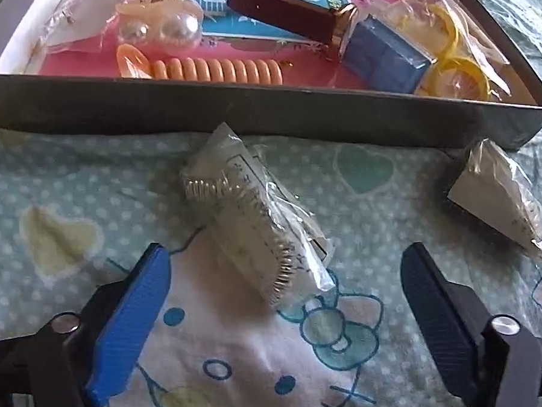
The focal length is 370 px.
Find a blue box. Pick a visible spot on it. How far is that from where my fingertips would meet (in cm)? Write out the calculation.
Where the fingertips would meet: pixel (282, 254), depth ≈ 13.1 cm
Blue box: pixel (389, 64), depth ≈ 17.7 cm
Forward = object depth - fingertip depth = 17.7 - 13.1 = 4.6 cm
Right of the fingertips ≈ 5.3 cm
Down from the fingertips ≈ -8.1 cm
Total distance = √(forward² + right² + down²) = √(4.6² + 5.3² + (-8.1)²) = 10.7 cm
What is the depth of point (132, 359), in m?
0.077
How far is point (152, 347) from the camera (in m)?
0.106
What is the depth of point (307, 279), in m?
0.116
